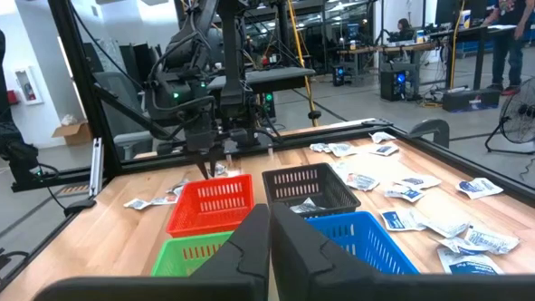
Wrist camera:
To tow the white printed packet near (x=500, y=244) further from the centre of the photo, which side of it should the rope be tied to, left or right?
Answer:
right
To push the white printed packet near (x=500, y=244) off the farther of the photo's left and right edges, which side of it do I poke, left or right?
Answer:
right
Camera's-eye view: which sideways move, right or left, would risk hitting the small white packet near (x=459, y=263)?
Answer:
right
